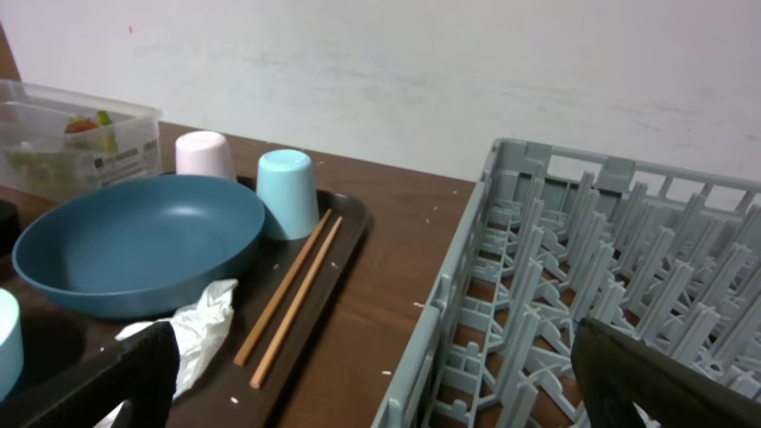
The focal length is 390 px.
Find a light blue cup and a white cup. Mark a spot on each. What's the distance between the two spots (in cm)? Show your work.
Light blue cup: at (287, 190), depth ≈ 40.7 cm
White cup: at (202, 146), depth ≈ 44.0 cm
Gap in the image plane ≈ 11.7 cm
Depth gap = 44.0 − 40.7 = 3.3 cm
Total distance = √(gap in the image plane² + depth gap²) = √(11.7² + 3.3²) = 12.2 cm
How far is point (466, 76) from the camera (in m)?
0.552
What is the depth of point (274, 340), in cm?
29.9
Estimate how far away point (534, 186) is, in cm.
47.7
